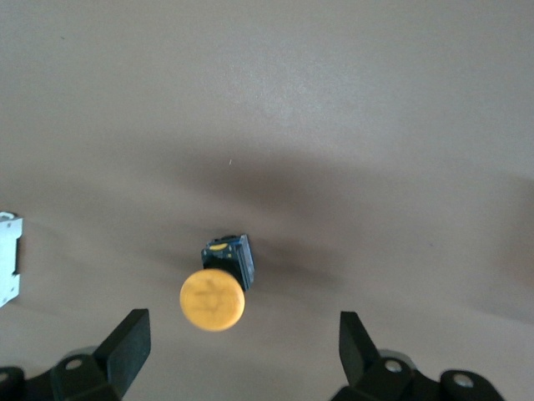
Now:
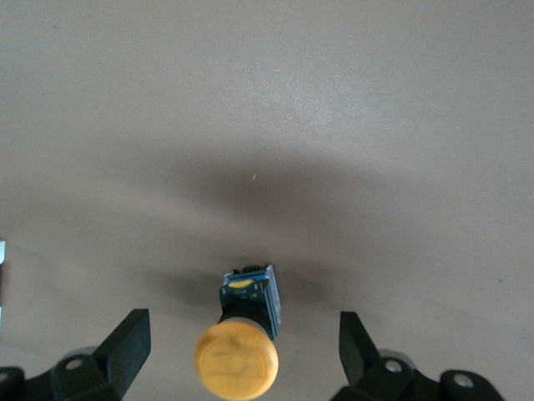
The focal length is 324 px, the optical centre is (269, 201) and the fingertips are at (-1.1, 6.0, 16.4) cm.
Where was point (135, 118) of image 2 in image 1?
[131, 114]
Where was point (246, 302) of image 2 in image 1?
[222, 261]
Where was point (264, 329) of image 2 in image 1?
[235, 278]
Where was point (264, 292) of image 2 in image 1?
[236, 253]
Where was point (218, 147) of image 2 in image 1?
[200, 138]
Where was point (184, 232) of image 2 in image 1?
[174, 209]
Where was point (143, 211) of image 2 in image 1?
[139, 192]
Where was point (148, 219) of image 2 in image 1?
[143, 198]
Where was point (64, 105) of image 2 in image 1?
[71, 103]
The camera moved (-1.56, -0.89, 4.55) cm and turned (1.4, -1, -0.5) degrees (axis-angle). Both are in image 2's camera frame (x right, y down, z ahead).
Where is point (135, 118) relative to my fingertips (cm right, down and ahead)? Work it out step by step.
Match in image 1: (131, 114)
Lens distortion: small
With the camera's turn undone = (131, 114) rotated by (-1.4, 1, 0.5) degrees = (139, 122)
Disparity in x = 139 - 135 = 4 px, too small to triangulate
Depth ~ 20.3 cm
Right of the camera = (x - centre x) * depth / focal length = (135 - 269) * 20.3 / 324 = -8.4 cm
Down from the camera = (y - centre y) * depth / focal length = (118 - 201) * 20.3 / 324 = -5.2 cm
From the fingertips = (right, down, depth) - fingertips = (-8.4, -5.2, 20.3) - (-1.1, 6.0, 16.4) = (-7.3, -11.2, 3.9) cm
Is that point where the fingertips would close? no
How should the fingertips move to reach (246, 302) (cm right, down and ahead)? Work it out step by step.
Match in image 1: (222, 261)
Lens distortion: small
With the camera's turn undone = (222, 261) rotated by (-1.4, 1, 0.5) degrees = (227, 269)
Disparity in y = 269 - 302 = -33 px
Pixels from centre = 269 - 201 = 68 px
Depth = (focal length * move down - pixels from centre * move ahead) / disparity = (324 * (-0.89) - 68 * 4.55) / (-33) = (-288.36 - 309.4) / (-33) = -597.76 / (-33) = 18.1 cm
Right of the camera = (x - centre x) * depth / focal length = (246 - 269) * 18.1 / 324 = -1.3 cm
Down from the camera = (y - centre y) * depth / focal length = (302 - 201) * 18.1 / 324 = 5.6 cm
From the fingertips = (right, down, depth) - fingertips = (-1.3, 5.6, 18.1) - (-1.1, 6.0, 16.4) = (-0.2, -0.4, 1.7) cm
Is that point where the fingertips would close? no
